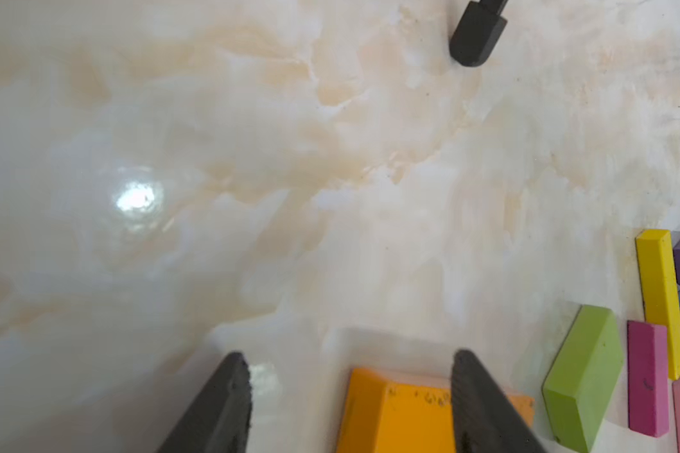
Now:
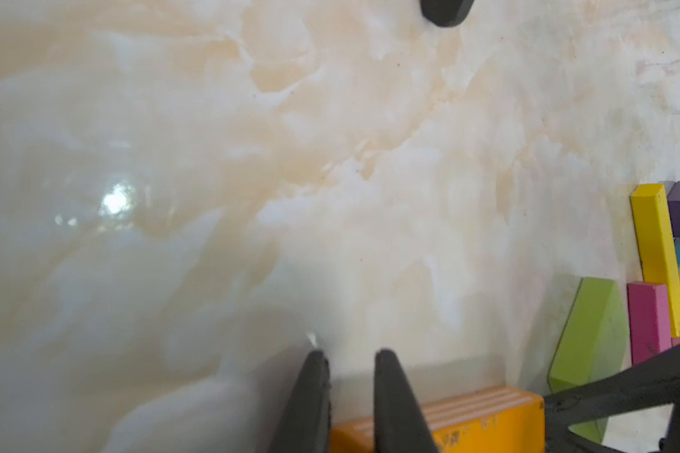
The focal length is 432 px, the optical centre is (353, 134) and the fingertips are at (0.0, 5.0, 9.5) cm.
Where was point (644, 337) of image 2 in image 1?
[641, 372]
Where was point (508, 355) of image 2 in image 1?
[505, 357]
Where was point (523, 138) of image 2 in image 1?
[532, 168]
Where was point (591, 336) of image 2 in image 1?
[586, 357]
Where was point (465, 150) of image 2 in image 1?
[479, 172]
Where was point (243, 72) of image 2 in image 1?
[310, 88]
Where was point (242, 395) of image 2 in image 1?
[291, 333]
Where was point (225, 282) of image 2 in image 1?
[287, 243]
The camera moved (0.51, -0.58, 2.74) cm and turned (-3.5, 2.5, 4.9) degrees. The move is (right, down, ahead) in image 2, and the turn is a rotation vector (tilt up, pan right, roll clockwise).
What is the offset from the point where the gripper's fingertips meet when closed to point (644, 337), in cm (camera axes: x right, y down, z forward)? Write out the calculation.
Same point in image 1: (641, 372)
Lens distortion: small, but non-square pixels can throw off triangulation
Depth ~ 25.6 cm
Right of the camera ~ 17.3 cm
Down from the camera ~ 11.3 cm
Offset = (right, down, depth) - fingertips = (17.3, 11.3, 25.6) - (0.0, 5.0, 9.5) = (17.3, 6.3, 16.1) cm
Is that point where the fingertips would close? no
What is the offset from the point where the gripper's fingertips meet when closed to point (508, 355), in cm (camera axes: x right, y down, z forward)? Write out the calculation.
Same point in image 1: (505, 357)
Lens distortion: small
With the camera's turn undone = (505, 357) rotated by (3.5, -2.5, -4.9) degrees = (497, 309)
Parallax in y = 309 - 355 = -46 px
Pixels from centre = 309 - 134 = 175 px
Depth = (focal length * move down - pixels from centre * move ahead) / parallax = (432 * (-0.58) - 175 * 2.74) / (-46) = (-250.56 - 479.5) / (-46) = -730.06 / (-46) = 15.9 cm
Right of the camera ~ 5.7 cm
Down from the camera ~ 7.6 cm
Offset = (right, down, depth) - fingertips = (5.7, 7.6, 15.9) - (0.0, 5.0, 9.5) = (5.7, 2.6, 6.4) cm
Is that point where the fingertips would close? no
